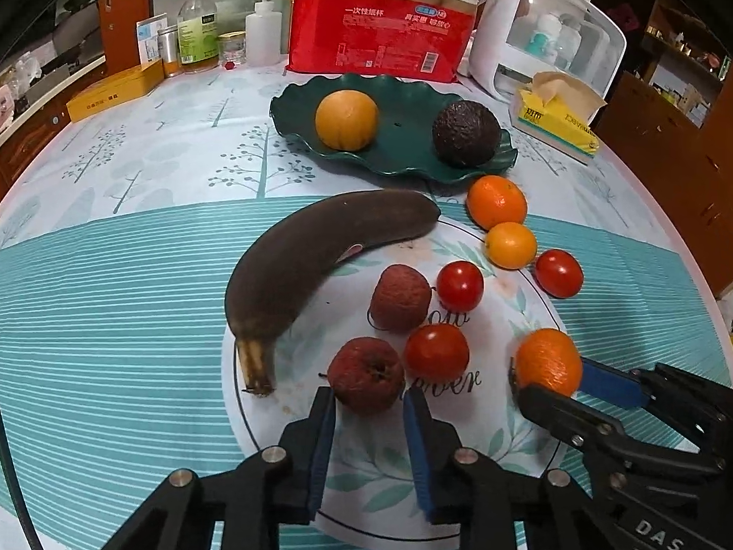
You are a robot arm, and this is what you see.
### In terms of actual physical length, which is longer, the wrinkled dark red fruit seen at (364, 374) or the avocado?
avocado

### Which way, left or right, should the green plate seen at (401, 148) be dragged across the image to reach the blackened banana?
left

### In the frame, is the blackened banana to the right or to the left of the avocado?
left

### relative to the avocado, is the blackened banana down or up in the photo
down

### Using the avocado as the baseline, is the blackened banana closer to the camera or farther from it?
closer

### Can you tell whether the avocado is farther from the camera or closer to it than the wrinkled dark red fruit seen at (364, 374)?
farther

